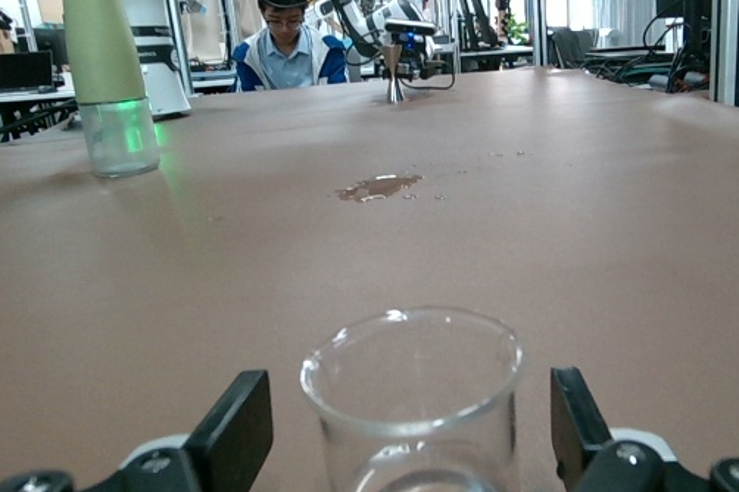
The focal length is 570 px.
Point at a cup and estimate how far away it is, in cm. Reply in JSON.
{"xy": [408, 389], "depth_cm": 15.1}
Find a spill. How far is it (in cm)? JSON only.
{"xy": [379, 187], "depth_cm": 52.1}
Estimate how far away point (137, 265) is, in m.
0.368
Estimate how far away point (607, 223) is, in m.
0.384
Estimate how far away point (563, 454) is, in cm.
13.7
